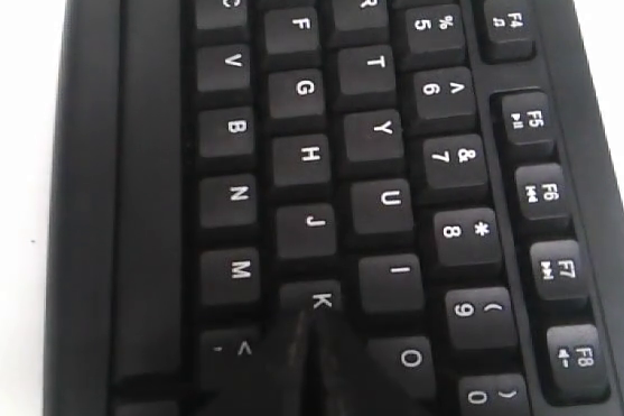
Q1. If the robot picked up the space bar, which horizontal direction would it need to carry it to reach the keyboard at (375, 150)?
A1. right

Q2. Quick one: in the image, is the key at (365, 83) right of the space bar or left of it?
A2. right

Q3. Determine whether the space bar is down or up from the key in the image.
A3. down

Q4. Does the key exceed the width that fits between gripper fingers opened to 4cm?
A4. no

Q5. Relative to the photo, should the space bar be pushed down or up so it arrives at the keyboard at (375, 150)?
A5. up

